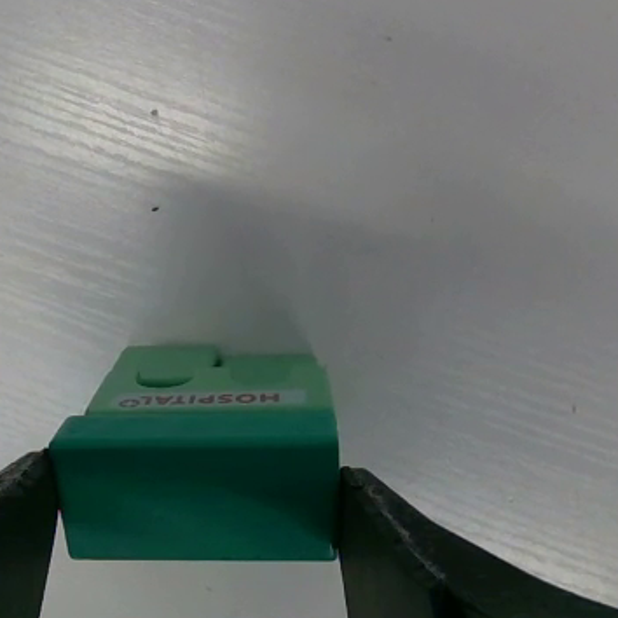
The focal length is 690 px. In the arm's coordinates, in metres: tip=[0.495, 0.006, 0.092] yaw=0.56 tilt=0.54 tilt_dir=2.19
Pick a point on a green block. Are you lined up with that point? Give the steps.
Green block: pixel (196, 484)
Spot straight below the gripper: (197, 476)
Error right in the picture ≈ 0.000 m
Error up in the picture ≈ 0.001 m
Picture right, in the arm's axes = (cos(yaw), sin(yaw)) = (cos(0.56), sin(0.56)) = (0.847, 0.531)
Picture up, in the arm's axes = (-sin(yaw), cos(yaw)) = (-0.531, 0.847)
Move = error right × picture right + error up × picture up = 0.000 × (0.847, 0.531) + 0.001 × (-0.531, 0.847) = (-0.001, 0.001) m
Goal = tip + move = (0.495, 0.006) + (-0.001, 0.001) = (0.494, 0.007) m
Length of the move = √((-0.001)² + 0.001²) = 0.001 m
Lined up (within 0.02 m)? 0.001 < 0.02, so yes
